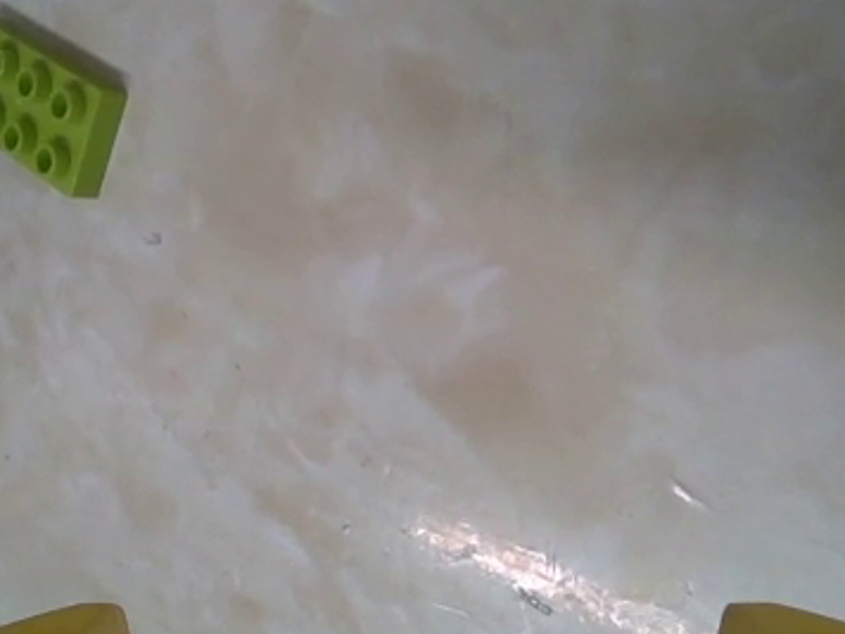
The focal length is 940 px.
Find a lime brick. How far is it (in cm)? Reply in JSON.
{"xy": [51, 115], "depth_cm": 25.2}
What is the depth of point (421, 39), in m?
0.204
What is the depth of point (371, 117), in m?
0.212
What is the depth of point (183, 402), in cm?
24.9
